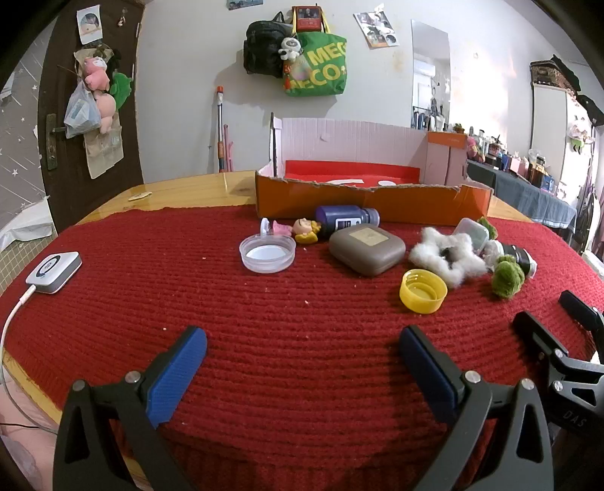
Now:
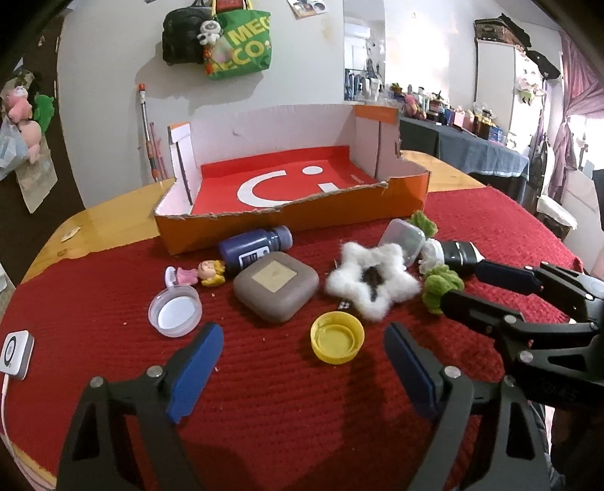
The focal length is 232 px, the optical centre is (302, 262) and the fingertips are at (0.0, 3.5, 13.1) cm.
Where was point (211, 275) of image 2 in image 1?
[307, 230]
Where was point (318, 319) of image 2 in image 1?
[407, 273]
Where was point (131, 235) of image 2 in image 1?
[210, 202]
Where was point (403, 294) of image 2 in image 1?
[474, 270]
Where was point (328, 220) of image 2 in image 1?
[407, 215]
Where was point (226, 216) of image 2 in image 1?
[328, 186]
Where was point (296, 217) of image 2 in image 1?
[384, 203]
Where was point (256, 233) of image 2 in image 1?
[351, 207]
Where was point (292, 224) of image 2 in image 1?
[379, 209]
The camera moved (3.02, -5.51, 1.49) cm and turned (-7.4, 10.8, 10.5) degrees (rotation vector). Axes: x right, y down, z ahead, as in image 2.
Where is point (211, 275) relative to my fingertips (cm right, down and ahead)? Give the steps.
Match in image 1: (307, 230)
Lens distortion: small
Without the rotation = (307, 230) rotated by (7.4, -10.8, -10.5) degrees = (254, 202)
Parallax in y = 202 - 275 = -73 px
Pixels from centre = 202 - 262 = -60 px
Depth = (focal length · move down - pixels from centre · move ahead) / parallax = (232 · (-5.51) - (-60) · 1.49) / (-73) = (-1278.32 - (-89.4)) / (-73) = -1188.92 / (-73) = 16.3 cm
Right of the camera ≈ -6.8 cm
Down from the camera ≈ 1.0 cm
From the fingertips = (right, down, depth) - fingertips = (-6.8, 1.0, 16.3) - (0.0, 3.5, 13.1) = (-6.8, -2.5, 3.2) cm
Between the fingers? no
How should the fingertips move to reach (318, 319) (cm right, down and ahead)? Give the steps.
Match in image 1: (407, 273)
Lens distortion: small
Without the rotation = (407, 273) rotated by (7.4, -10.8, -10.5) degrees = (356, 229)
Parallax in y = 229 - 319 = -90 px
Pixels from centre = 229 - 262 = -33 px
Depth = (focal length · move down - pixels from centre · move ahead) / parallax = (232 · (-5.51) - (-33) · 1.49) / (-90) = (-1278.32 - (-49.17)) / (-90) = -1229.15 / (-90) = 13.7 cm
Right of the camera = (x - centre x) · depth / focal length = (318 - 302) · 13.7 / 232 = 0.9 cm
Down from the camera = (y - centre y) · depth / focal length = (319 - 262) · 13.7 / 232 = 3.4 cm
From the fingertips = (right, down, depth) - fingertips = (0.9, 3.4, 13.7) - (0.0, 3.5, 13.1) = (0.9, -0.1, 0.6) cm
Between the fingers? maybe
